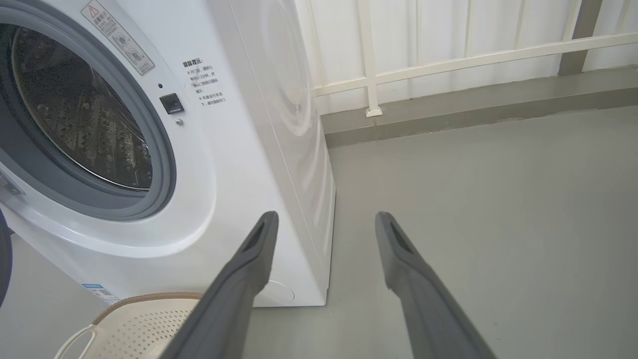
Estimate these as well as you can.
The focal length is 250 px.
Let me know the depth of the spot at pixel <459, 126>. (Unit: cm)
91.2 cm
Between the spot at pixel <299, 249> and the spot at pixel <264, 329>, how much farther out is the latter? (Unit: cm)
11.4 cm
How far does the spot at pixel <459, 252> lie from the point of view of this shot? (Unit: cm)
51.9 cm
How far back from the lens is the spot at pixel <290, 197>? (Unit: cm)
34.7 cm
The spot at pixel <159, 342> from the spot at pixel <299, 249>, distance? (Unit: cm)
41.6 cm
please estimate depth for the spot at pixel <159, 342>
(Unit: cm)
50.1 cm
